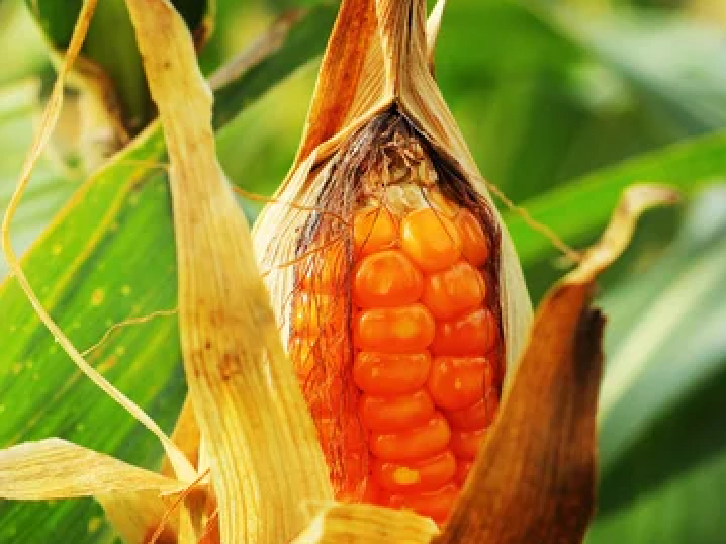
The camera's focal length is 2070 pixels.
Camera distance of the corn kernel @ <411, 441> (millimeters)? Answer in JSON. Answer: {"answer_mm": 276}
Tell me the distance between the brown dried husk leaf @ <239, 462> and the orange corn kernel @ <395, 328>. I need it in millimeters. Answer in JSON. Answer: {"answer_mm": 29}
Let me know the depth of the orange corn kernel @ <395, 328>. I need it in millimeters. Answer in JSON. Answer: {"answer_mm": 274}
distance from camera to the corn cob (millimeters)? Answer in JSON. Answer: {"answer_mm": 274}
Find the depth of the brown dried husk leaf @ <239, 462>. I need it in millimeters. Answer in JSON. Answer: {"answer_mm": 261}
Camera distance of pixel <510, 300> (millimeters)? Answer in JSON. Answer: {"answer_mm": 279}
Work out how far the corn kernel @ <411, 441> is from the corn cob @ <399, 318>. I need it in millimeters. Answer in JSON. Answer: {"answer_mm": 17}
